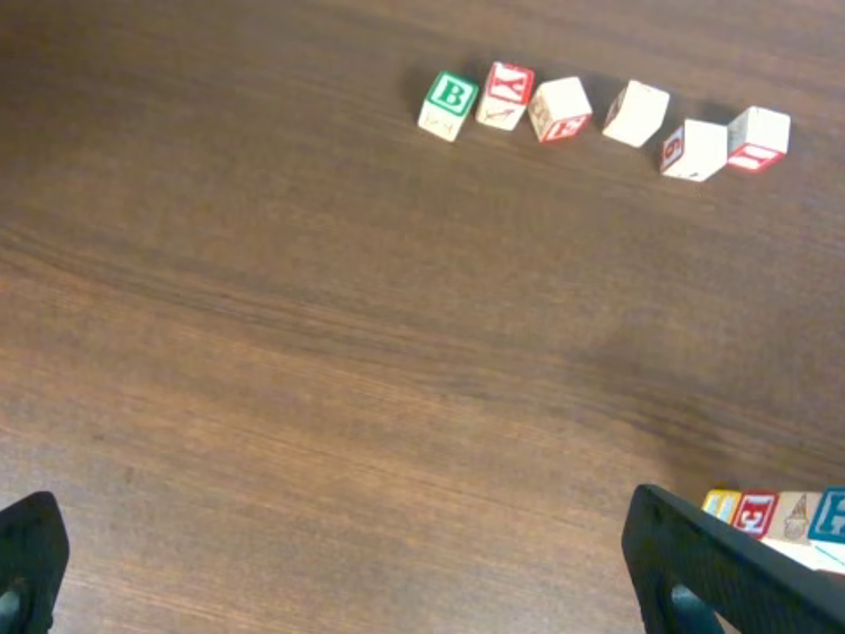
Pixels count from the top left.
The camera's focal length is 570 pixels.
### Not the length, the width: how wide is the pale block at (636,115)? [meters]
0.035 meters

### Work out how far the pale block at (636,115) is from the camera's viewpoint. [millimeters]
Somewhere near 405 millimeters.

